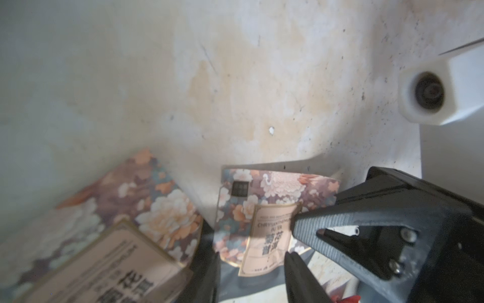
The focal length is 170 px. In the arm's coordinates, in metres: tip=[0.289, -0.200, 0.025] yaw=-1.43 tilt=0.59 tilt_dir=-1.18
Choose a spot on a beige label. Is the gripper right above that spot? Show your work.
Beige label: pixel (268, 245)
Going straight down, the gripper lands at: (242, 248)
Offset right in the picture ≈ 0.018 m
Offset up in the picture ≈ -0.006 m
Picture right, in the arm's axes = (cos(yaw), sin(yaw)) = (cos(-1.43), sin(-1.43)) = (0.140, -0.990)
Picture up, in the arm's axes = (-sin(yaw), cos(yaw)) = (0.990, 0.140)
Move = offset right × picture right + offset up × picture up = 0.018 × (0.140, -0.990) + (-0.006) × (0.990, 0.140) = (-0.003, -0.019) m
Goal = tip + move = (0.289, -0.200) + (-0.003, -0.019) = (0.286, -0.219) m
Distance to move = √((-0.003)² + (-0.019)²) = 0.019 m
Lined up (within 0.02 m)? 0.019 < 0.02, so yes
